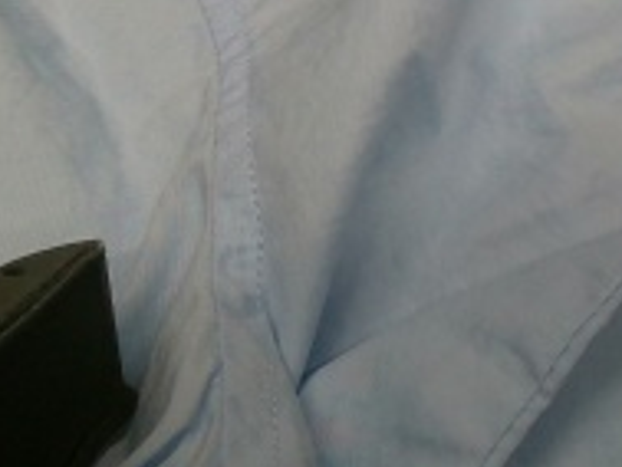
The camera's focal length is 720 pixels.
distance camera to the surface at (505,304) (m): 0.09
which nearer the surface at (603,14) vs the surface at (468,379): surface at (468,379)
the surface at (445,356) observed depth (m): 0.09
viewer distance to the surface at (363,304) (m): 0.10
